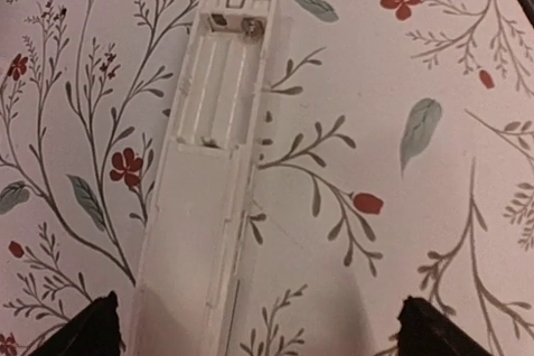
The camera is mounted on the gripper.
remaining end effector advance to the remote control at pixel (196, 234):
0.02 meters.
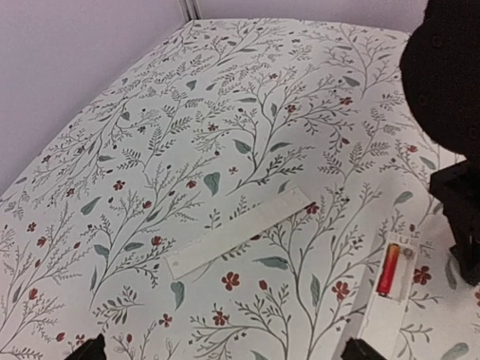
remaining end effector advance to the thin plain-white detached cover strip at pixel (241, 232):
0.20 meters.
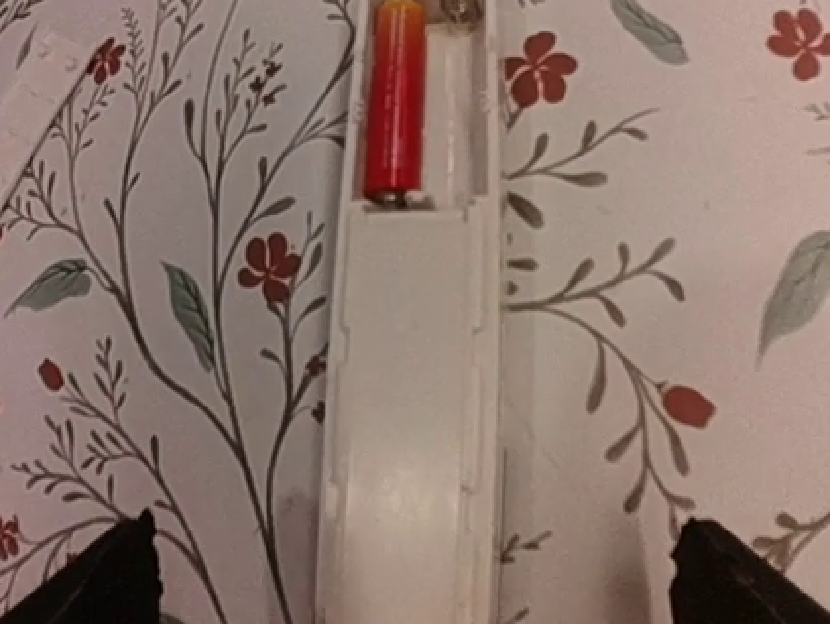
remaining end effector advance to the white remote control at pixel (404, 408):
0.02 meters.
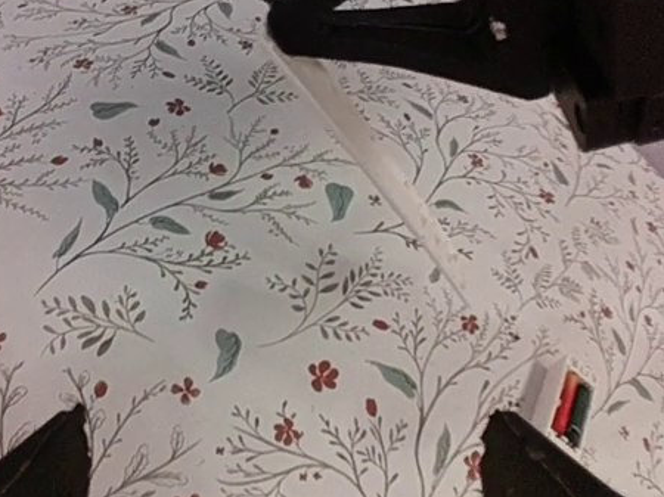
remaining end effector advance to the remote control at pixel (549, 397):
0.11 meters.
